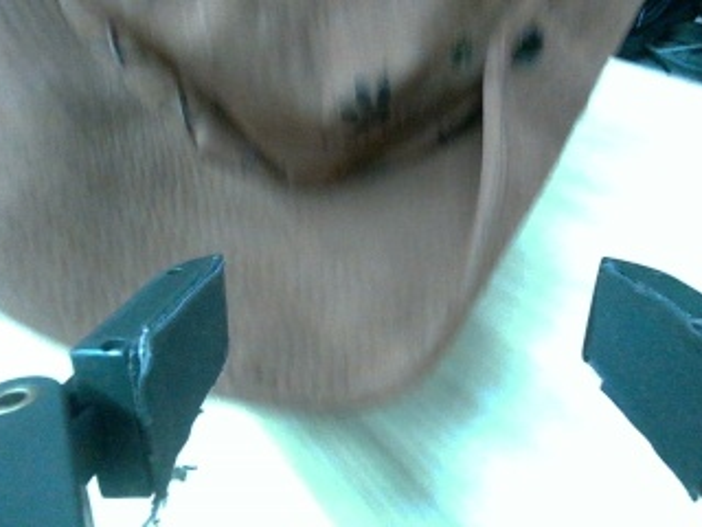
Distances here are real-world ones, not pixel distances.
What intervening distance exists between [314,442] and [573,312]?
0.15 meters

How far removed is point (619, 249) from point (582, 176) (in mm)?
71

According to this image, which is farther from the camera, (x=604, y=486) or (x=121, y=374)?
(x=604, y=486)

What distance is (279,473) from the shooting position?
21.0 centimetres

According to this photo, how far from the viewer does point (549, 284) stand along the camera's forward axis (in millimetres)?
266

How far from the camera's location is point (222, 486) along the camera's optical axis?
209mm

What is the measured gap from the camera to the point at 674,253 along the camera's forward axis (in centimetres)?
27.1

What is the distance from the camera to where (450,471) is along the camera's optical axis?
0.20m

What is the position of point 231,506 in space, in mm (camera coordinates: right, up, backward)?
(-51, -103, -202)

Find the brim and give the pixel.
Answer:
(334, 220)

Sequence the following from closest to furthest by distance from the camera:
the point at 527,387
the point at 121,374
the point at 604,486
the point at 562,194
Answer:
the point at 121,374
the point at 604,486
the point at 527,387
the point at 562,194

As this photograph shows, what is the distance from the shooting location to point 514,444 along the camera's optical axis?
8.17 inches

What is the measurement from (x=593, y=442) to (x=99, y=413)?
20.5 centimetres

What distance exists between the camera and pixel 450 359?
0.24 metres

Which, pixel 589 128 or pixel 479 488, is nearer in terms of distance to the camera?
pixel 479 488

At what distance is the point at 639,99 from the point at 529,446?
1.059 feet

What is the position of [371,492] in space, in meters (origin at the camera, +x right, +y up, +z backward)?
(0.009, -0.097, -0.200)

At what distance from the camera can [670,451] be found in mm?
75
